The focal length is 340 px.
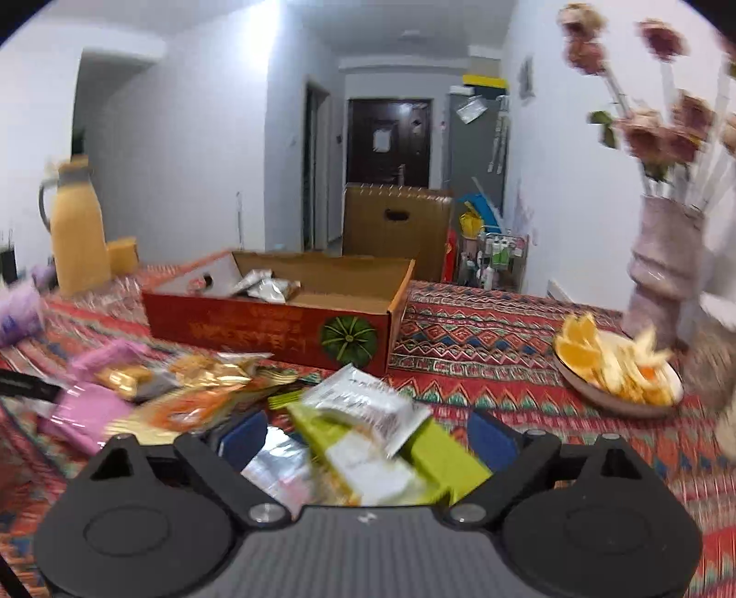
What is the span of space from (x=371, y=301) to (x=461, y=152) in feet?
8.71

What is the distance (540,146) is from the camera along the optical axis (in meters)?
1.51

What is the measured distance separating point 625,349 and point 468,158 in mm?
2793

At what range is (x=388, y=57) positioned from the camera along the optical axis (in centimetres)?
344.5

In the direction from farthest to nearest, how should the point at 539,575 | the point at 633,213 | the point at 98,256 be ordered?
the point at 633,213
the point at 98,256
the point at 539,575

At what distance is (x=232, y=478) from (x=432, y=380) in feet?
0.97

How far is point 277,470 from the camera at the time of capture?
0.628 feet

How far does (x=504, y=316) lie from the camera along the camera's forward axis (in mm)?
510

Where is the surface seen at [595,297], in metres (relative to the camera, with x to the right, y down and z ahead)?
(0.707, -0.109, 0.901)

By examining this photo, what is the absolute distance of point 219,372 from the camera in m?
0.28

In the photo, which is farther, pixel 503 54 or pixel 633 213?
pixel 503 54

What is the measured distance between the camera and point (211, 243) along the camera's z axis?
2.92 m

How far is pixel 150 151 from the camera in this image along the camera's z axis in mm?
2616

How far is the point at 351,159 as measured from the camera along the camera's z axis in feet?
14.48

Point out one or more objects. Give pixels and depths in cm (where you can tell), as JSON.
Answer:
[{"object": "flower vase", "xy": [663, 272]}, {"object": "white packet", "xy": [368, 405], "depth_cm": 24.3}]

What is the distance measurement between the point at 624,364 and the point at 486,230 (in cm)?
224.3

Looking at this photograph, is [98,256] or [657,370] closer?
[657,370]

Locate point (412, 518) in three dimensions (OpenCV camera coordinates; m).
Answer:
(0.008, 0.033, 0.055)
